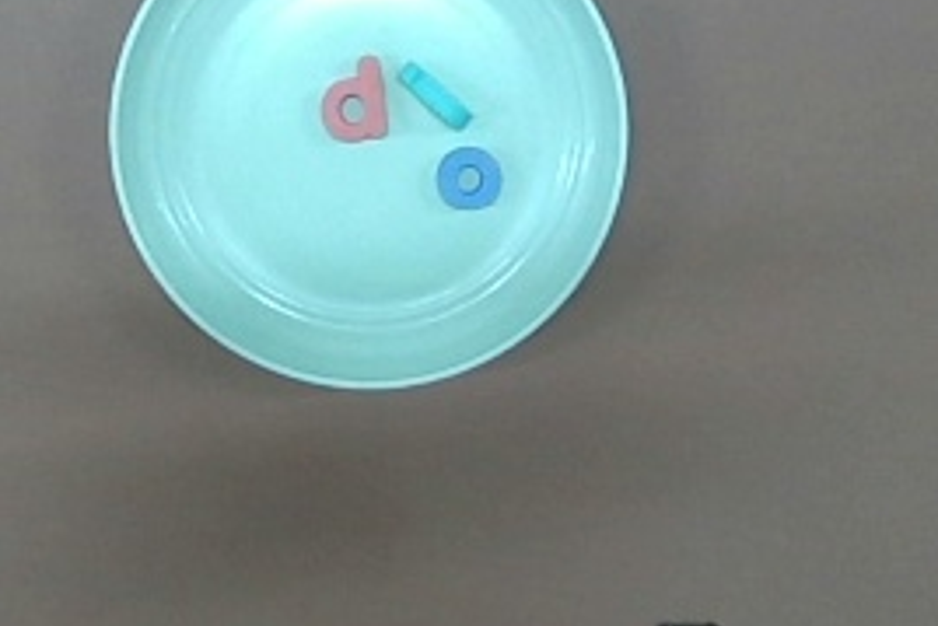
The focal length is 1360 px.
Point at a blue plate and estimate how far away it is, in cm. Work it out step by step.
Position in the image: (369, 127)
Edge pixels: (110, 131), (624, 131)
Apparent size = 624 - 110 = 514 px
True size ~ 19.6 cm
Depth = focal length * true size / apparent size = 1360 * 19.6 / 514 = 51.9 cm
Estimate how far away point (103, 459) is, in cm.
55.7
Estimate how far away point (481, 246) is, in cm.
54.0
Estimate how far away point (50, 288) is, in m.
0.550
